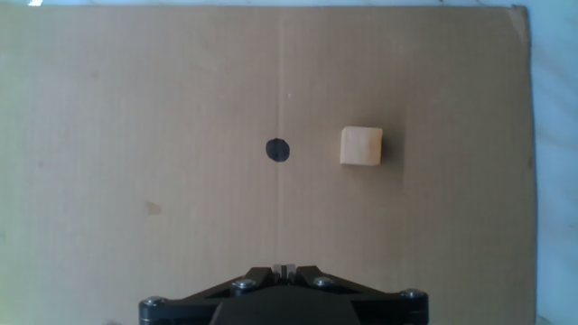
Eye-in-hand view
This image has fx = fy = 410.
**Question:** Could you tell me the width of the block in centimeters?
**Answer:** 3.3 cm

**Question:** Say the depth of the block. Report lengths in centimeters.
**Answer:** 33.1 cm

